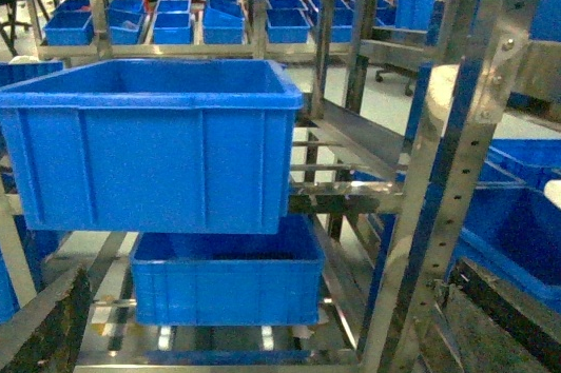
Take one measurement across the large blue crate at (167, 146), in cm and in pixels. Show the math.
Physical size ≈ 32.0 cm
Opposite edges: (8, 146), (290, 146)
Size in pixels = 290 − 8 = 282 px
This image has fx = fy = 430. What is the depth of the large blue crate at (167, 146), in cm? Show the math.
Distance from the camera = focal length × physical size / size in pixels = 430 × 32.0 / 282 = 48.8 cm
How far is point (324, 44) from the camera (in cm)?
122.0
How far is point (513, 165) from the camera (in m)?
1.328
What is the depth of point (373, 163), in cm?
83.8
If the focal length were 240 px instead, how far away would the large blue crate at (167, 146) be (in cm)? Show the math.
Distance from the camera = focal length × physical size / size in pixels = 240 × 32.0 / 282 = 27.2 cm
